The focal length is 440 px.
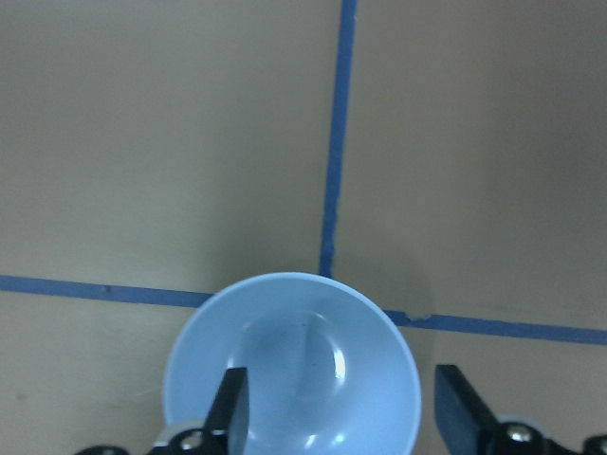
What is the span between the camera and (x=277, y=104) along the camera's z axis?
278 mm

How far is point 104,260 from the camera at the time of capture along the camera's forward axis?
27.9 centimetres

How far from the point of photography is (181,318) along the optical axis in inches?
11.10

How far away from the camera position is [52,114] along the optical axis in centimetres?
27.5

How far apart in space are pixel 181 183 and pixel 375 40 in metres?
0.152

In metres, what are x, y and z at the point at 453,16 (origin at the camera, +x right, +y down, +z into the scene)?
(0.094, -0.135, 0.278)

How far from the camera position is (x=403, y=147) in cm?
28.1

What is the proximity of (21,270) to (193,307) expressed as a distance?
111 millimetres

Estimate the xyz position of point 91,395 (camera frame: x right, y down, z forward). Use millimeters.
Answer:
(-138, 107, 282)

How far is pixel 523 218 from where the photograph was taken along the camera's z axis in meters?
0.284

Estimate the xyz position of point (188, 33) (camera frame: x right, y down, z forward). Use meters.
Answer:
(-0.074, -0.122, 0.275)

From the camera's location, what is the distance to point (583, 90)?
11.11 inches

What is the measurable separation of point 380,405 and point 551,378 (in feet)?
0.408

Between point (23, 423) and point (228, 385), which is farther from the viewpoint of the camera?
point (23, 423)

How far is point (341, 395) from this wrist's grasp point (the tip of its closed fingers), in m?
0.120

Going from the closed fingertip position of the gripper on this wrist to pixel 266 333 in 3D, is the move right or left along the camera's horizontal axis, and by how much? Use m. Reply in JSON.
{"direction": "left", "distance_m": 0.036}

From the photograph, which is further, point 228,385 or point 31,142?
point 31,142

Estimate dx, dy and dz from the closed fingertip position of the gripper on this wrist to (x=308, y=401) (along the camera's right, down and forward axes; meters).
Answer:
(-0.011, 0.051, 0.116)

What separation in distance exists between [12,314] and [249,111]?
0.199 metres

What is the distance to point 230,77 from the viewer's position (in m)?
0.277

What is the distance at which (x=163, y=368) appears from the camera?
28.3 cm

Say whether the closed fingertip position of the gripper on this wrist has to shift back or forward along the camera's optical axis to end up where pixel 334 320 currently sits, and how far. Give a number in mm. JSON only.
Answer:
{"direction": "forward", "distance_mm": 106}

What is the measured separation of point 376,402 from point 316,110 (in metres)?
0.180

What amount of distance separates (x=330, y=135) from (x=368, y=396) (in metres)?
0.161
